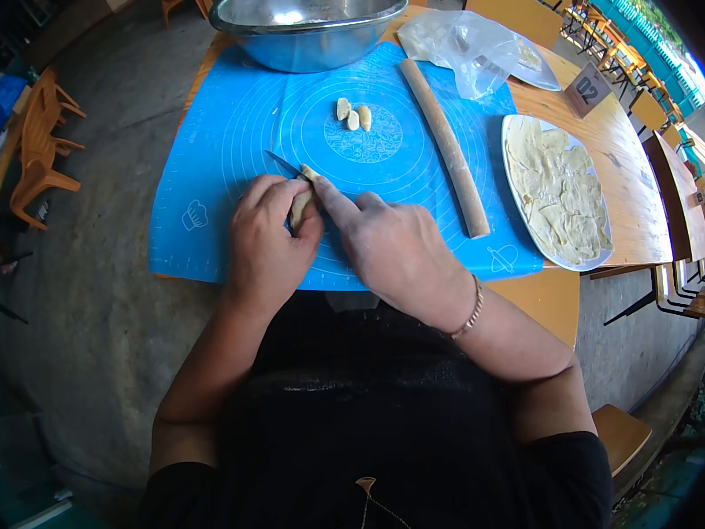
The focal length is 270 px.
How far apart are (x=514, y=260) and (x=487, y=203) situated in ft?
0.251

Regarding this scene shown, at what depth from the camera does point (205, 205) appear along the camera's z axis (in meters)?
0.272

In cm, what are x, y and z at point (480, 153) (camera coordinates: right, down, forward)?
(17.1, -14.7, 30.8)

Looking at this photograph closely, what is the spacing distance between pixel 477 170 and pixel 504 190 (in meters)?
0.044

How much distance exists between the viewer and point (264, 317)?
0.759ft

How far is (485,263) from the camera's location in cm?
28.3

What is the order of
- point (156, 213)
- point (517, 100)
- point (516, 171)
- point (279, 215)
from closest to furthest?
point (279, 215) < point (156, 213) < point (516, 171) < point (517, 100)

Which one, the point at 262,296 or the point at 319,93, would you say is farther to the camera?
the point at 319,93

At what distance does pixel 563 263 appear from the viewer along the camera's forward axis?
0.891 ft

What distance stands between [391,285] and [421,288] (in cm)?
2.4

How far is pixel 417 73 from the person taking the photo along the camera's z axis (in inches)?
11.62

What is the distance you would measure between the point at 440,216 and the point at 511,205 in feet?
0.355

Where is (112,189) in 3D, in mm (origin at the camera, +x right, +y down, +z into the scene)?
(-1410, -462, 1088)

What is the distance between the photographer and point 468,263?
0.926ft

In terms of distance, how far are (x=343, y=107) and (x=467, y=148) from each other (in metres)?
0.166

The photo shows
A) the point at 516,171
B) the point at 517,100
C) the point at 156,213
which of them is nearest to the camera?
the point at 156,213

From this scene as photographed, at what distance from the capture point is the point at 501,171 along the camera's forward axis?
304mm

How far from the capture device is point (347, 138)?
0.296 meters

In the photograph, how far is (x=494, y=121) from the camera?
0.319 metres

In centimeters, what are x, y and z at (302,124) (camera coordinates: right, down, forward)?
(-5.8, -17.1, 29.6)

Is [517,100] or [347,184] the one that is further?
[517,100]

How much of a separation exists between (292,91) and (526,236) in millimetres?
356
